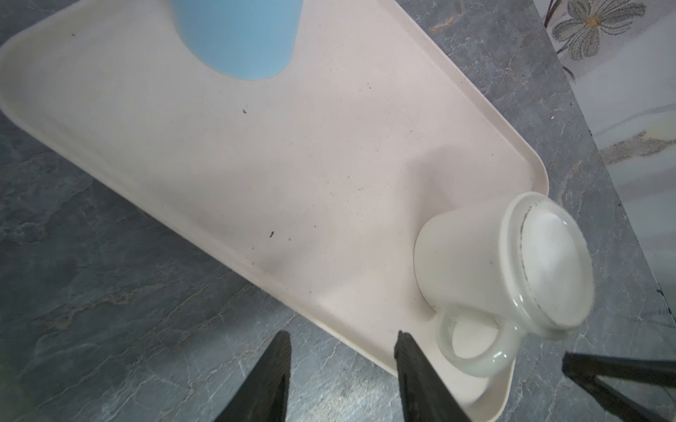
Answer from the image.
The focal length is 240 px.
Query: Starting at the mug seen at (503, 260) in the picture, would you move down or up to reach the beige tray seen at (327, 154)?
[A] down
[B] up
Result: B
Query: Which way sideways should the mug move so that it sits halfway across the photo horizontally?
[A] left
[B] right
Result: A
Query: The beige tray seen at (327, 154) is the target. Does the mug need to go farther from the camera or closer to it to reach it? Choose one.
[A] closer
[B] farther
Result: B
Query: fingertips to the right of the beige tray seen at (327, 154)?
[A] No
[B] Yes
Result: B
